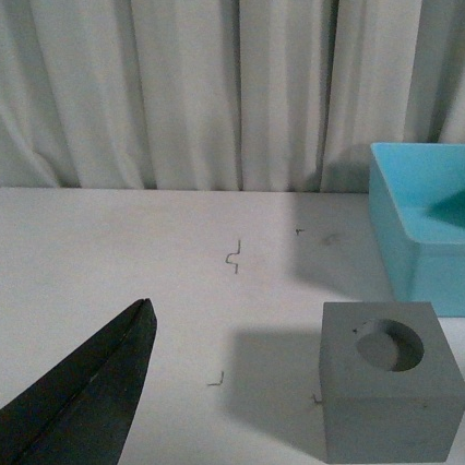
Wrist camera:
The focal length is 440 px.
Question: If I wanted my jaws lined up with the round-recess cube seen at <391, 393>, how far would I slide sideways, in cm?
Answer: 6.2 right

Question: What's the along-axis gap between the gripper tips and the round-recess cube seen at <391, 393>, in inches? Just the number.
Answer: 4.3

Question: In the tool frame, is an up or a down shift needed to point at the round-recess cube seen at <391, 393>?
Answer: down

